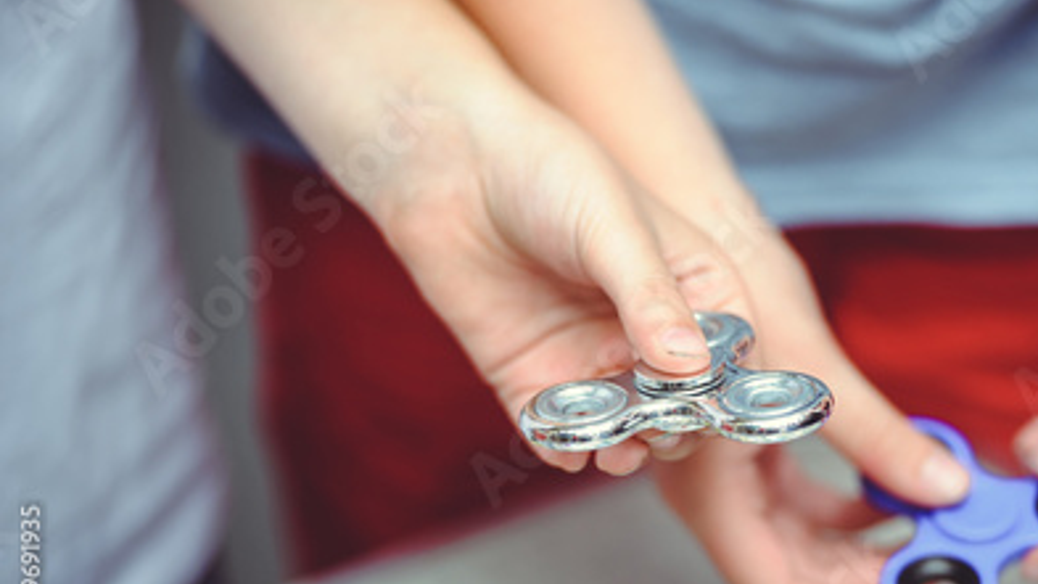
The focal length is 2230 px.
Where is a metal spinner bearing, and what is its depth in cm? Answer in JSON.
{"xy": [682, 400], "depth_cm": 53.0}
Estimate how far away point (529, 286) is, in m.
0.602
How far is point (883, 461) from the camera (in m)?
0.586
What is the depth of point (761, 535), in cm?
60.4
